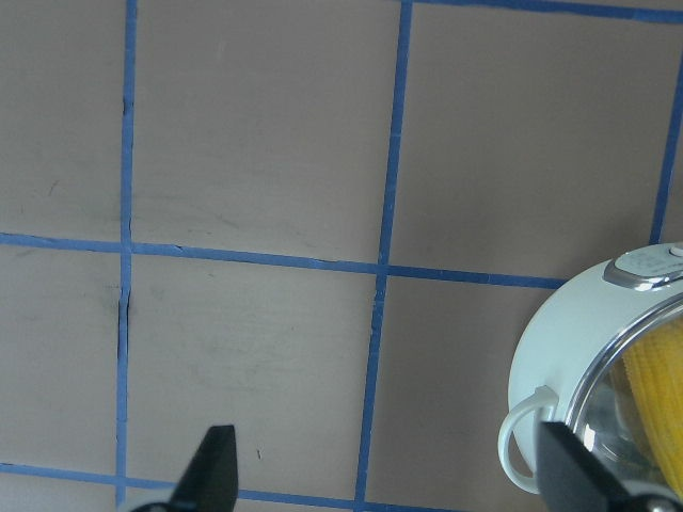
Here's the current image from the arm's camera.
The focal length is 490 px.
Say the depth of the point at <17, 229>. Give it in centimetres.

46.3

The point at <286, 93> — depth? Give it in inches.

17.2

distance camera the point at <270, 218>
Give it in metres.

0.452

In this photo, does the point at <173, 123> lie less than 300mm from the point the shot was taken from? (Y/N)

N

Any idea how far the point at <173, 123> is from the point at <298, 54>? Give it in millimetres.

127

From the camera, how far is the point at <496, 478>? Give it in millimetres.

479

